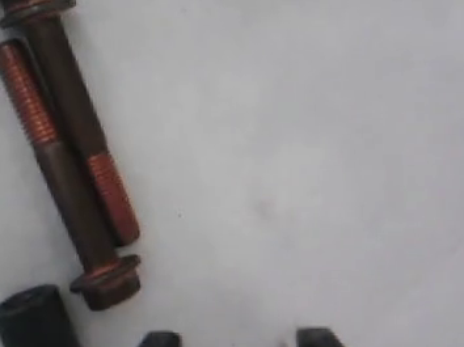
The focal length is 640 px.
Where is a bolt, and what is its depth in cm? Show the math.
Position in the image: (109, 280)
Opposite edges: (8, 94), (120, 302)
Span in the image = √((120 − 8)² + (302 − 94)²) = 236 px
Real span ≈ 6.2 cm
Distance from the camera = focal length × real span / span in the image = 640 × 6.2 / 236 = 16.8 cm
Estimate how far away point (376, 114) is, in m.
0.22
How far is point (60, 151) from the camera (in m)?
0.17
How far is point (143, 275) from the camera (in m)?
0.19
